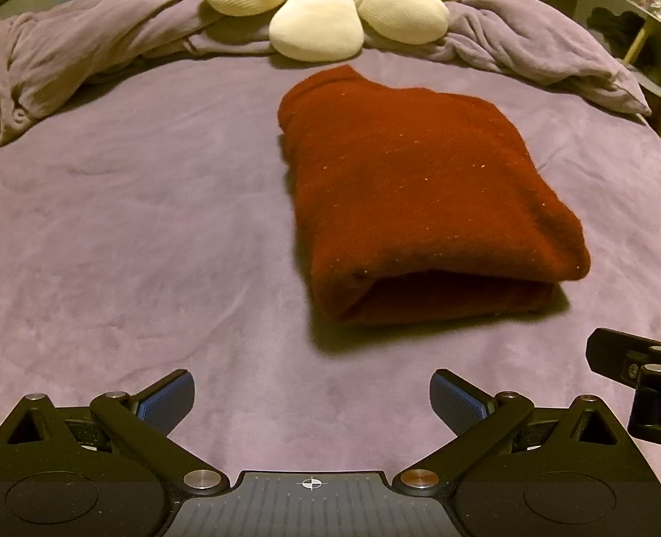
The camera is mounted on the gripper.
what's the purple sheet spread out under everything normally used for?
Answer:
it's normally used to cover a bed so it's soft and comfy to lie on.
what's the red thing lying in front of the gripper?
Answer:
a folded piece of soft fabric
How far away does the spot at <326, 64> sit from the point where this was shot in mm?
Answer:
548 millimetres
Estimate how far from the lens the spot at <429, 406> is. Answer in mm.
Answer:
231 millimetres
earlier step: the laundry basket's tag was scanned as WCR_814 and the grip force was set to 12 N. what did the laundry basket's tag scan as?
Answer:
the laundry basket's tag scanned as WCR_814.
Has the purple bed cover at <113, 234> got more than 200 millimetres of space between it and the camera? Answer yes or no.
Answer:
yes
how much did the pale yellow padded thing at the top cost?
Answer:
i can't tell what it cost from a photo.
